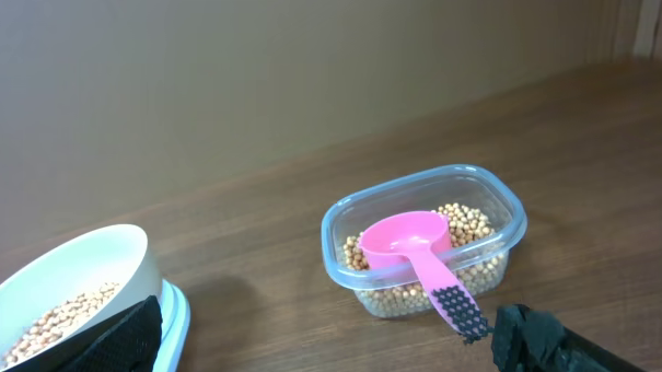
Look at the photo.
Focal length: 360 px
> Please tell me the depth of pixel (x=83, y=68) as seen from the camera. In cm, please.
roughly 53.4 centimeters
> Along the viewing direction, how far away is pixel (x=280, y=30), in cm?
roughly 53.4 centimeters
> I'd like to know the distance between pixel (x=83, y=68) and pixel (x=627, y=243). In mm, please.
roughly 706 millimeters
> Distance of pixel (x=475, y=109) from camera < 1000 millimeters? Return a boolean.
true
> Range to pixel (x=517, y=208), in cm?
roughly 26.1 centimeters
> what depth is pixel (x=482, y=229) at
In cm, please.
roughly 31.1 centimeters
